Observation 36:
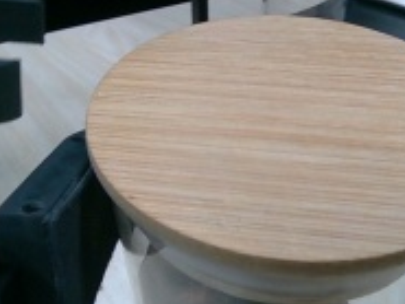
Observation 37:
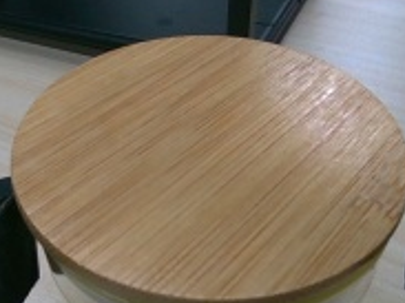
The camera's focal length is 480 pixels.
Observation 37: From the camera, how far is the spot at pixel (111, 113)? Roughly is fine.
9cm.
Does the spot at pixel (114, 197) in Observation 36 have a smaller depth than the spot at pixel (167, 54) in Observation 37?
Yes.
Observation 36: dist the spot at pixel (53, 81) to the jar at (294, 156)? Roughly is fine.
31cm.
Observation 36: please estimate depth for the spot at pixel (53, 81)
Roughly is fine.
35cm.
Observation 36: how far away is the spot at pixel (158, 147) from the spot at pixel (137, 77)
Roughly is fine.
2cm.
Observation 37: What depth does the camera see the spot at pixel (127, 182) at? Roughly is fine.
7cm.
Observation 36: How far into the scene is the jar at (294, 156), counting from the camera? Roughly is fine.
7cm.
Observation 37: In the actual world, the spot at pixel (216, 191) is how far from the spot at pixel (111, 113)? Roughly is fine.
3cm.
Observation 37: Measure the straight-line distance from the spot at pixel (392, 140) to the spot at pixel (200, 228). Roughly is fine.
4cm.
